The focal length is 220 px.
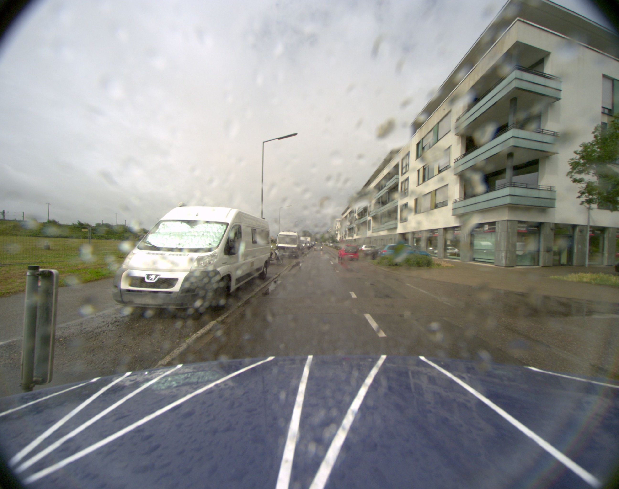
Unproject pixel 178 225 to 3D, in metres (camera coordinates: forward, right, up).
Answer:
(5.21, -3.18, 0.52)

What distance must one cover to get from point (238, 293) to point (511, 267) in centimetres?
1712

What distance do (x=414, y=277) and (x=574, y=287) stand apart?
5955 millimetres

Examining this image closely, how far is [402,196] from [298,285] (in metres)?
29.2

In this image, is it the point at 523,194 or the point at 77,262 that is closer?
the point at 77,262

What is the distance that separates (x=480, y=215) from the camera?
16.5m

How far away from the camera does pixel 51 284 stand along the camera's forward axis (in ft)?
21.4

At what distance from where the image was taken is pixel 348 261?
60.4ft

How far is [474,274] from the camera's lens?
12022 millimetres

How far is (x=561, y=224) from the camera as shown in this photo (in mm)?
15156

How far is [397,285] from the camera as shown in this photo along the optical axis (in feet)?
28.5

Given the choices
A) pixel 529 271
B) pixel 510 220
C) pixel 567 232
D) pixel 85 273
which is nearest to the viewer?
pixel 85 273

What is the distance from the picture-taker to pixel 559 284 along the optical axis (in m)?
9.44

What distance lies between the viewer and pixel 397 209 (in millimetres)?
38953

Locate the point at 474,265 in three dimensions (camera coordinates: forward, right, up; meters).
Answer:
(16.78, 12.66, -1.40)

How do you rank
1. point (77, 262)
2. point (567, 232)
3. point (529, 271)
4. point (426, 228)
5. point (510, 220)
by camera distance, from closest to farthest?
point (77, 262), point (529, 271), point (510, 220), point (567, 232), point (426, 228)

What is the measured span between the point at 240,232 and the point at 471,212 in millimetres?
18265

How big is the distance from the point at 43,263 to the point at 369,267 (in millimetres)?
18129

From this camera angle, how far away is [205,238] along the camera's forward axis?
4.99 metres

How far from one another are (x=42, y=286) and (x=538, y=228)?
83.6 ft

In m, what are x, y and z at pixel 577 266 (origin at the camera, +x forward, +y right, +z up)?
(15.78, 19.38, -1.41)

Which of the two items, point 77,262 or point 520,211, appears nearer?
point 77,262

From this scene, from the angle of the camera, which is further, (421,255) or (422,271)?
(421,255)
